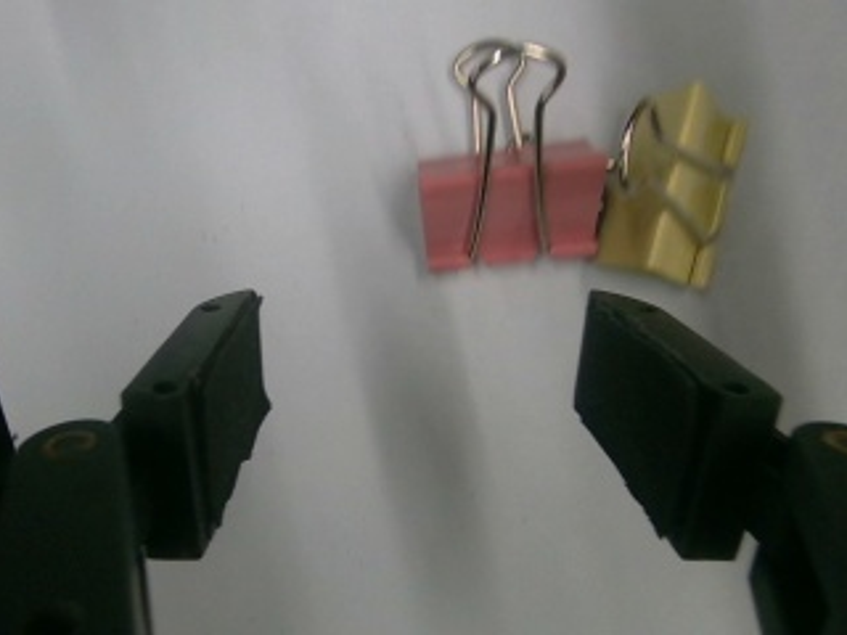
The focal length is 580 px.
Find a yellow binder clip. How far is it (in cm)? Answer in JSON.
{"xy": [673, 165], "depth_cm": 12.4}
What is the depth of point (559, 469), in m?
0.152
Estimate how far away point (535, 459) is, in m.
0.152
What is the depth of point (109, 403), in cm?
15.9
